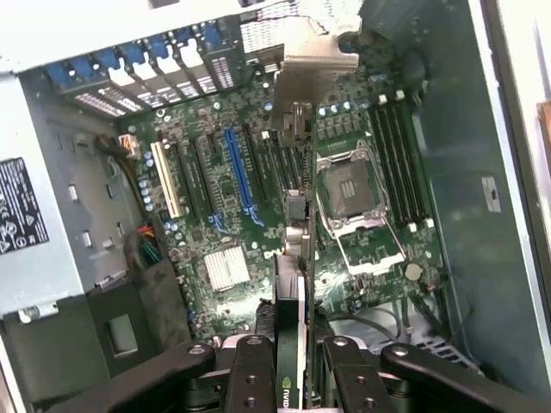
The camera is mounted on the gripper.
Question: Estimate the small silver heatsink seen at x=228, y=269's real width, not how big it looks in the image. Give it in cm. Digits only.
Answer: 4.4

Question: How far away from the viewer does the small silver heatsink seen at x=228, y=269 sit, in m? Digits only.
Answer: 0.389

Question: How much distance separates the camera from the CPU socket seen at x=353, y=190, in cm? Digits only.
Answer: 39.3

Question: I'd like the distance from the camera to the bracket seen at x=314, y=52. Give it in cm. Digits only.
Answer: 11.1

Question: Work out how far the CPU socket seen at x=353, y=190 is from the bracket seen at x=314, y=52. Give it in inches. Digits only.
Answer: 11.6

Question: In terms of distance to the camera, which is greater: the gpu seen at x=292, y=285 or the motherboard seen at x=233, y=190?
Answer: motherboard

